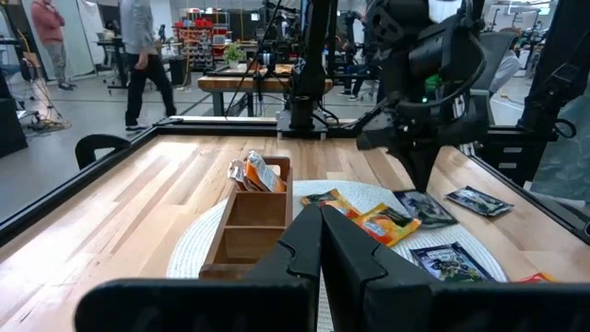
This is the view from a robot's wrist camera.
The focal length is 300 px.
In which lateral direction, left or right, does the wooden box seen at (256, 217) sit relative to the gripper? left
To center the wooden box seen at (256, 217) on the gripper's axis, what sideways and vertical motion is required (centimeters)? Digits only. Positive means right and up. (-6.3, -13.2)
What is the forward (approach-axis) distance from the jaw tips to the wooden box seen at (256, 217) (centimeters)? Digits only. 24.0
